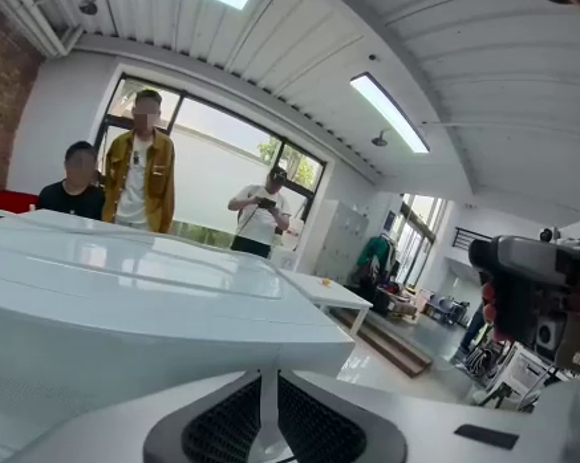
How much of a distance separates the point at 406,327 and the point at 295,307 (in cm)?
437.7

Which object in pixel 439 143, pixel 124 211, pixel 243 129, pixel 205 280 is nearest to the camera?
pixel 205 280

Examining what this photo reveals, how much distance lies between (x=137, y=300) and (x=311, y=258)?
3.399 metres

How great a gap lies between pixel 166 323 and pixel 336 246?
3.510m

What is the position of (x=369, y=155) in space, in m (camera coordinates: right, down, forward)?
(1.468, -1.429, 3.642)

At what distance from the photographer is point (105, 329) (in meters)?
0.090

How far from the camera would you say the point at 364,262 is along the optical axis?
4411 millimetres

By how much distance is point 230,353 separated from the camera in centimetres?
13.2

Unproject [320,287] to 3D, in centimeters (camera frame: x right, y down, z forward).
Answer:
(28.4, 50.0, 176.4)

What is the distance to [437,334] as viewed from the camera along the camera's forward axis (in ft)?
12.132

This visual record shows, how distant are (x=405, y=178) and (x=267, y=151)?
2.651 m

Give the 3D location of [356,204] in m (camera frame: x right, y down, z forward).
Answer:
(1.372, -0.572, 4.163)

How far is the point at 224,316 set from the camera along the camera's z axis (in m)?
0.162

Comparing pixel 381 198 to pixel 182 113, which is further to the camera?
pixel 381 198

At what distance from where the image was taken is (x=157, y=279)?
0.178m

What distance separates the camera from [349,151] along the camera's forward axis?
3.681 metres

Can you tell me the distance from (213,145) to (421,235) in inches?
253.25

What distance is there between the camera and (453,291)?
6.163 meters

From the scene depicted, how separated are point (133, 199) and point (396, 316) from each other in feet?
15.538

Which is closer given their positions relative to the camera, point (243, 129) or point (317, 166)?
point (243, 129)

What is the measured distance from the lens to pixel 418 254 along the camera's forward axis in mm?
6170

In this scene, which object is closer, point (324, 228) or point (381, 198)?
point (324, 228)

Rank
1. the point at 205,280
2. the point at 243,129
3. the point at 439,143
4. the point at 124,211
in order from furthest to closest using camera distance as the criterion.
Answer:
the point at 243,129
the point at 439,143
the point at 124,211
the point at 205,280
